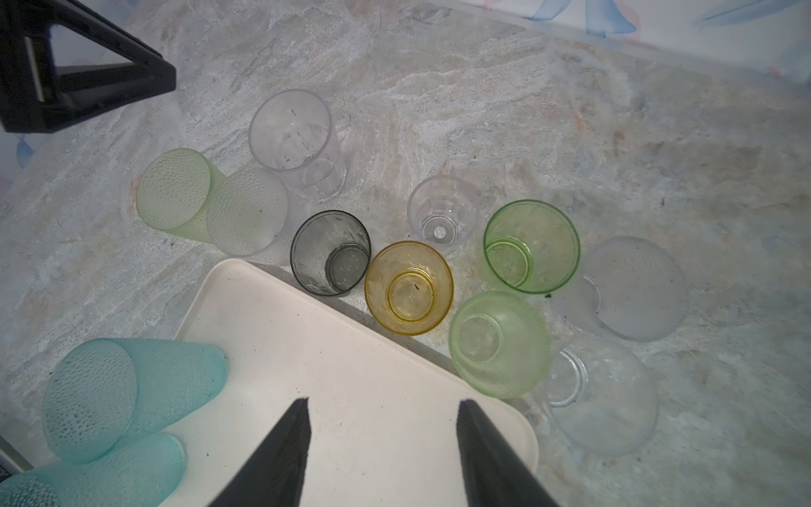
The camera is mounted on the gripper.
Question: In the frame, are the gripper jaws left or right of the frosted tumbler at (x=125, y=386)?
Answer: right

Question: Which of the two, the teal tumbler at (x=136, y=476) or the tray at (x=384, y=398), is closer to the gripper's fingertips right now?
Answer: tray

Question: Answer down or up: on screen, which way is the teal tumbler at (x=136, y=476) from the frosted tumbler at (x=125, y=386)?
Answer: down

